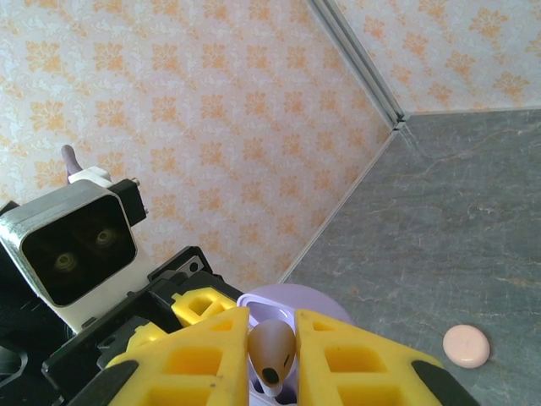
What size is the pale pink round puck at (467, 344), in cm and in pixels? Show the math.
Real size ≈ 4.9 cm
Edges: (452, 360), (481, 331)
Size in the image = √((481 − 452)² + (360 − 331)²) = 41 px
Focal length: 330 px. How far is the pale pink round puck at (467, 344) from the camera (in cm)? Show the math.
Distance = focal length × real size ÷ size in the image = 330 × 4.9 ÷ 41 = 39.4 cm
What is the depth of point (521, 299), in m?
0.396
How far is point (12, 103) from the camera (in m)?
0.523
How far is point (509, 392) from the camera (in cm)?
34.9
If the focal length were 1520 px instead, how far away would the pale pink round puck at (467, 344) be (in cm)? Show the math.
Distance = focal length × real size ÷ size in the image = 1520 × 4.9 ÷ 41 = 181.7 cm
